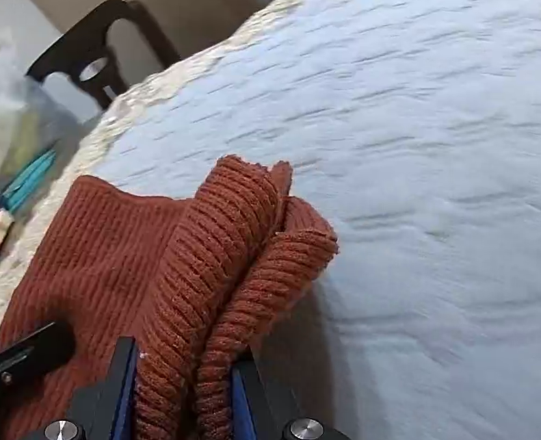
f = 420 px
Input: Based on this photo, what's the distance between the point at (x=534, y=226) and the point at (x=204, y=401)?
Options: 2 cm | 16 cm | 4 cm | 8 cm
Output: 16 cm
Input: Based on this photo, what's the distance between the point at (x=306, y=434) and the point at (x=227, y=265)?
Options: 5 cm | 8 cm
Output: 5 cm
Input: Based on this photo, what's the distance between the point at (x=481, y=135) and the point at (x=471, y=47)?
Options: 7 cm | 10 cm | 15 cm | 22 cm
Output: 10 cm
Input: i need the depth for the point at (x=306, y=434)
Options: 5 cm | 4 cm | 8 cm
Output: 8 cm
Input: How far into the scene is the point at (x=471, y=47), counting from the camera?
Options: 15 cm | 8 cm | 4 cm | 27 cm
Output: 27 cm
